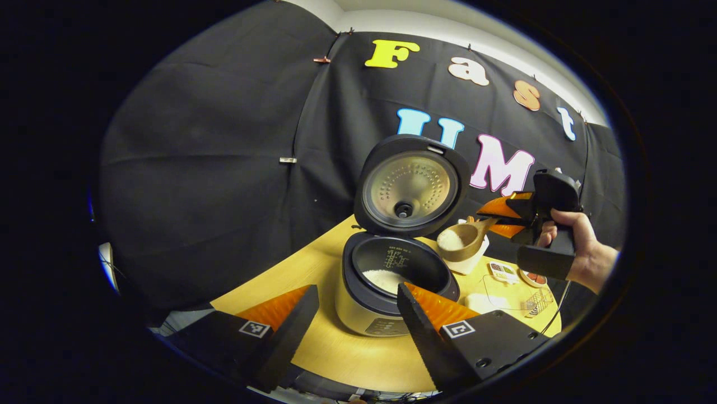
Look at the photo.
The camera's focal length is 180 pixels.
1. Give the range difference of the point at <228, 148> relative to the open rice cooker at <392, 281>. (Unit: cm)
~14.7 cm.
2. Does the camera see the point at <327, 120> from a shorter distance than the point at <420, 186>? Yes or no?
No.
3. Camera distance of the point at <368, 128>, in cm?
~82.2 cm.
